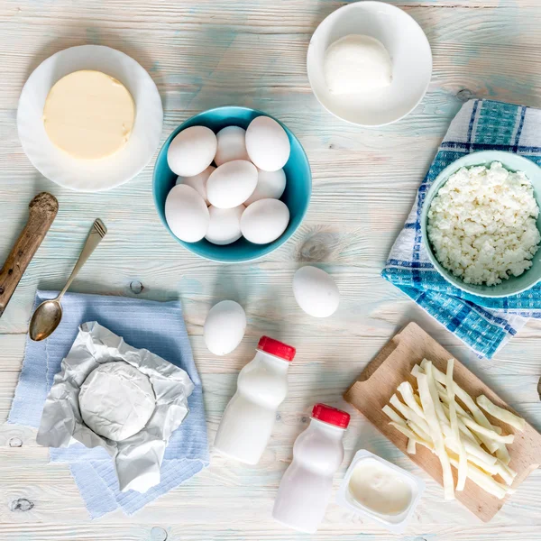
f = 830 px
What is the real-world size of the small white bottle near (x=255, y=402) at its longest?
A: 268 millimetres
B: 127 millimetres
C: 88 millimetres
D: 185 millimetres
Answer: B
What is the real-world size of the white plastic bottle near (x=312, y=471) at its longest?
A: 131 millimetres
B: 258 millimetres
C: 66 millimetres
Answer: A
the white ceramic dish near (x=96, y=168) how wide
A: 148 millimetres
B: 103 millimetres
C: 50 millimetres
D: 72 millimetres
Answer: A
